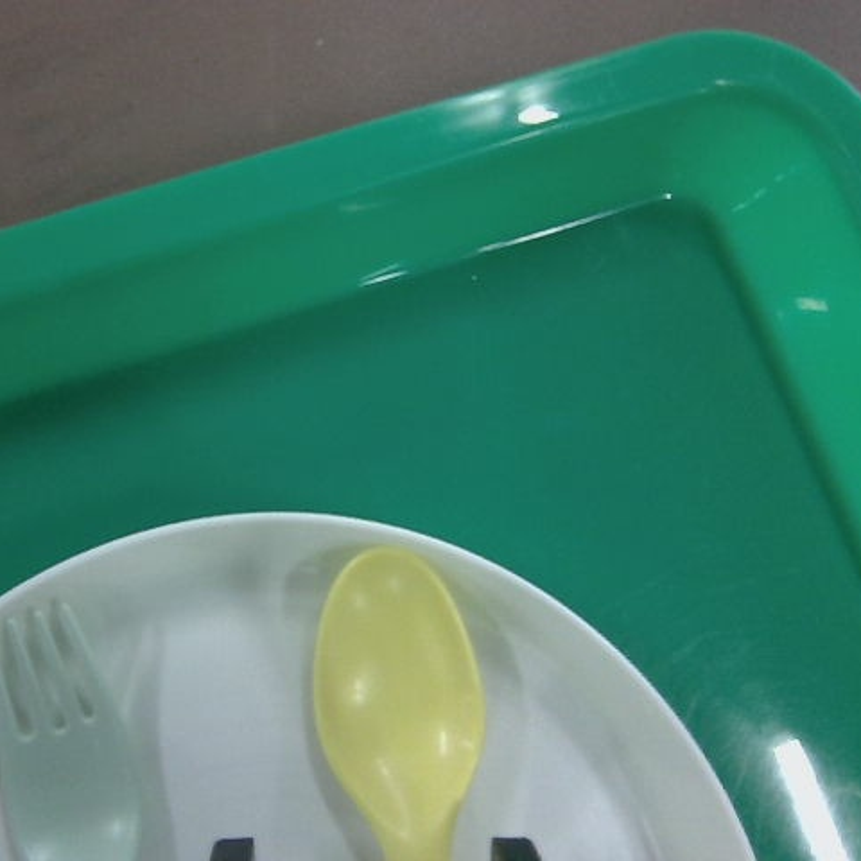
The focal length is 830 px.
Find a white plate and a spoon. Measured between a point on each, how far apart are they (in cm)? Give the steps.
White plate: at (583, 716), depth ≈ 16.9 cm
Spoon: at (400, 702), depth ≈ 16.1 cm
Gap in the image plane ≈ 3.8 cm
Depth gap = 16.9 − 16.1 = 0.8 cm
Straight-line distance = √(gap in the image plane² + depth gap²) = √(3.8² + 0.8²) = 3.9 cm
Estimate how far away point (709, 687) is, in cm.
17.7
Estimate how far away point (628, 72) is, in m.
0.166
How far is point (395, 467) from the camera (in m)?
0.182
